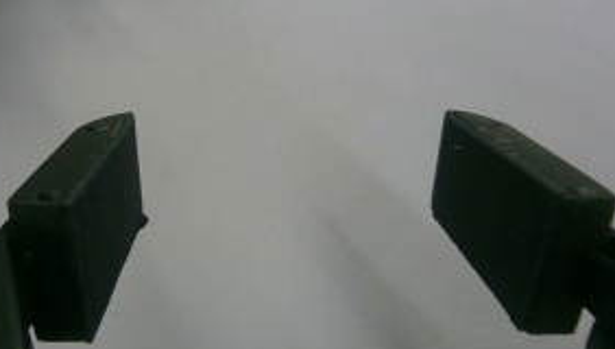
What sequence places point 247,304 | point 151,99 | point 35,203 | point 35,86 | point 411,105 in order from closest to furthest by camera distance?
point 35,203 < point 247,304 < point 411,105 < point 151,99 < point 35,86

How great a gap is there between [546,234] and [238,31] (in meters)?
0.200

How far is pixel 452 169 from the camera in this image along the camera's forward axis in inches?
4.07

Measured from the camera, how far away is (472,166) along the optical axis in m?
0.096

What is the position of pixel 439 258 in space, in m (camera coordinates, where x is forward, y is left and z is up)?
(0.161, -0.042, -0.027)

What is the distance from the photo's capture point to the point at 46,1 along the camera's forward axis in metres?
0.306

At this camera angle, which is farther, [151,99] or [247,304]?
[151,99]

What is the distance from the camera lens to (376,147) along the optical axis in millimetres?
188

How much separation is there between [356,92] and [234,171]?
0.062 meters

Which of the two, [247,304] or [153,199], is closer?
[247,304]

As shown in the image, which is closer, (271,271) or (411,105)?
(271,271)

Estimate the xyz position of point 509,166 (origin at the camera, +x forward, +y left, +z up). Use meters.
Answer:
(0.085, -0.034, 0.001)

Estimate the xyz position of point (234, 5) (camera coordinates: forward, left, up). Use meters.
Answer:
(0.256, 0.040, 0.093)

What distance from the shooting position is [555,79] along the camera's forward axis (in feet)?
0.615

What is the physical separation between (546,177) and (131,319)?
14.8 centimetres

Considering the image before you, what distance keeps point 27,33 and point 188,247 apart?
8.47 inches

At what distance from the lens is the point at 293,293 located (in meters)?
0.164

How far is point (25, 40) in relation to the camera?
11.34 inches

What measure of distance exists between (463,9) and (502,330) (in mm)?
139

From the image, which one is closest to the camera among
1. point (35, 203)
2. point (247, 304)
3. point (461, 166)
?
point (35, 203)

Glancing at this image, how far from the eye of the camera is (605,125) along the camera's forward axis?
17.3cm

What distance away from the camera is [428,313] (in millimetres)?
153

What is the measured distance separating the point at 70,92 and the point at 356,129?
0.162 meters
